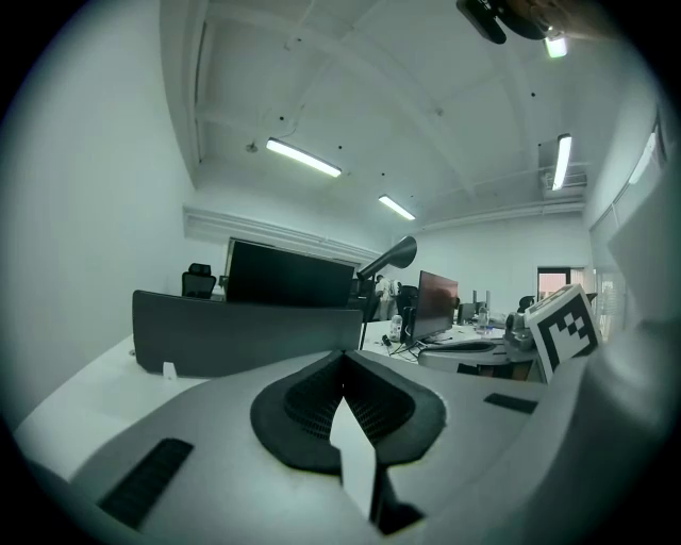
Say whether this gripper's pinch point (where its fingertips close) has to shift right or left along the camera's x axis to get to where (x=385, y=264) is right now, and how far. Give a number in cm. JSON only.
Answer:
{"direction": "right", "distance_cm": 17.2}

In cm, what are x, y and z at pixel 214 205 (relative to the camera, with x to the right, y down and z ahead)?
(-239.3, -122.7, 243.4)

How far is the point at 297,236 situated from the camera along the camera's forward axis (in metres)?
3.192

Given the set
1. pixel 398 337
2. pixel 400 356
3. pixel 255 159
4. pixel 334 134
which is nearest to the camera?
pixel 400 356

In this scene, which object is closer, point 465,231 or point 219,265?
point 219,265

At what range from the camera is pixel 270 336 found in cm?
47.4

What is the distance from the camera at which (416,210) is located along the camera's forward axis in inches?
159.48

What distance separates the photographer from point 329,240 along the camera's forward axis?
3.437m

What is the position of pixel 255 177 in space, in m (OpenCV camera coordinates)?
(-1.770, -1.941, 2.809)

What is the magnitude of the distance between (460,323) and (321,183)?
360.0 centimetres

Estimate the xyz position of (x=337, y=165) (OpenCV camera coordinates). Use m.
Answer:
(-0.074, -2.079, 2.823)

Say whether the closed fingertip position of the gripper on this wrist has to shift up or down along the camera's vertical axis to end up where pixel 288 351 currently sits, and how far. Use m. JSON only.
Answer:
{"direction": "down", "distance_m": 0.228}

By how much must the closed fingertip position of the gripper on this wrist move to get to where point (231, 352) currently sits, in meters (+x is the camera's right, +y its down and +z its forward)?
(-0.344, 0.197, 0.292)

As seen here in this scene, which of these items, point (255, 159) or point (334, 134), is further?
point (255, 159)

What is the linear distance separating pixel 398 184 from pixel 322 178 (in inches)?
65.54

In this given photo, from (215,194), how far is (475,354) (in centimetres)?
376.8

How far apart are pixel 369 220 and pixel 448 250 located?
2224 mm

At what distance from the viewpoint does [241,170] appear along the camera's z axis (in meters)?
2.638

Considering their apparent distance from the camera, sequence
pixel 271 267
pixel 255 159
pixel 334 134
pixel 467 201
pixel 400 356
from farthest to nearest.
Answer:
pixel 467 201, pixel 255 159, pixel 334 134, pixel 400 356, pixel 271 267

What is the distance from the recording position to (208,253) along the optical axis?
2588mm

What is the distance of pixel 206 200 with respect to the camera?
2351mm

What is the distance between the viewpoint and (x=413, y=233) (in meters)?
4.306

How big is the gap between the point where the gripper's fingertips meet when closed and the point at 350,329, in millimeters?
578

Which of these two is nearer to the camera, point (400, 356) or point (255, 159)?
point (400, 356)

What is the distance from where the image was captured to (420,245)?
410.5 cm

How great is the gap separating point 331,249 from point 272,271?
3164 millimetres

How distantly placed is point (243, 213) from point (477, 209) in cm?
517.9
